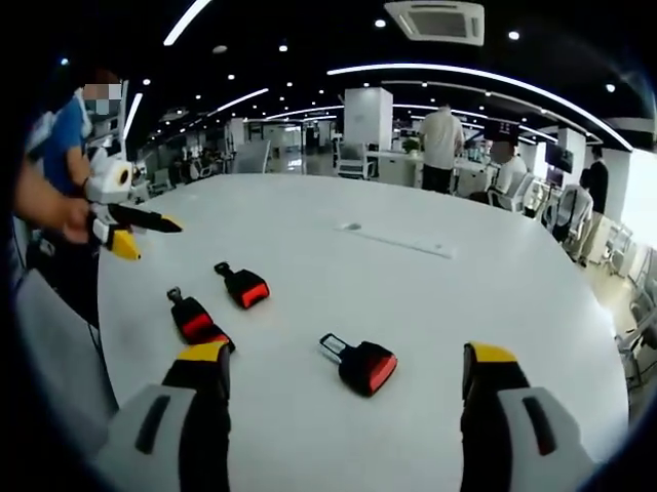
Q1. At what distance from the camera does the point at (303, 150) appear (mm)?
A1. Estimated at 5505 mm.

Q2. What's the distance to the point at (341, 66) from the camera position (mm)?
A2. Maybe 3461 mm.

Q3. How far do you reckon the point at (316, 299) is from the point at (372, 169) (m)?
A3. approx 3.325 m

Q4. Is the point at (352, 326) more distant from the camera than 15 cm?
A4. yes

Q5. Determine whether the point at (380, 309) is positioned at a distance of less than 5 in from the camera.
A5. no

